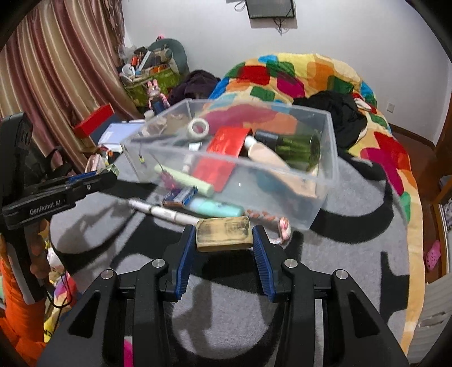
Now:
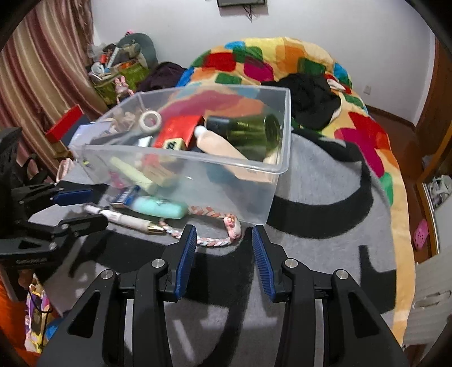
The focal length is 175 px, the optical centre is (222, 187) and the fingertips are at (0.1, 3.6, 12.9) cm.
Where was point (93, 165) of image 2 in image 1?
[147, 163]
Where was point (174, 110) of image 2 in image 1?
[219, 120]
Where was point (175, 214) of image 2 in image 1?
[234, 215]
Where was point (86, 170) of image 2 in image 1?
[134, 167]
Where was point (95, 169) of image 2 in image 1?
[147, 168]
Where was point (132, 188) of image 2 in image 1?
[190, 189]
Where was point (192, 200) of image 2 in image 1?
[247, 204]
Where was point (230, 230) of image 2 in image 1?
[284, 232]
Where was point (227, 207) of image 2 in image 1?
[277, 212]
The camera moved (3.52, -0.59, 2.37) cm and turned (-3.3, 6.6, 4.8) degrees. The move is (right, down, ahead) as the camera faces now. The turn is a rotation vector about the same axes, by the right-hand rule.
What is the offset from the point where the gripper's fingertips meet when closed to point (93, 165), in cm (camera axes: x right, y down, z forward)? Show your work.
Match in image 1: (147, 163)
Lens distortion: too large to triangulate
Depth ≈ 17.3 cm
Right of the camera ≈ -16.0 cm
Down from the camera ≈ -2.8 cm
Offset = (right, down, depth) − fingertips = (-16.0, -2.8, 17.3) − (0.1, 3.6, 12.9) = (-16.1, -6.4, 4.4) cm
Between the fingers? no
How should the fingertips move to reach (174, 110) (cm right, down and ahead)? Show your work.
Match in image 1: (219, 120)
Lens distortion: too large to triangulate
Depth ≈ 26.2 cm
Right of the camera ≈ -7.9 cm
Down from the camera ≈ -12.8 cm
Offset = (right, down, depth) − fingertips = (-7.9, -12.8, 26.2) − (0.1, 3.6, 12.9) = (-8.0, -16.4, 13.3) cm
Between the fingers? no
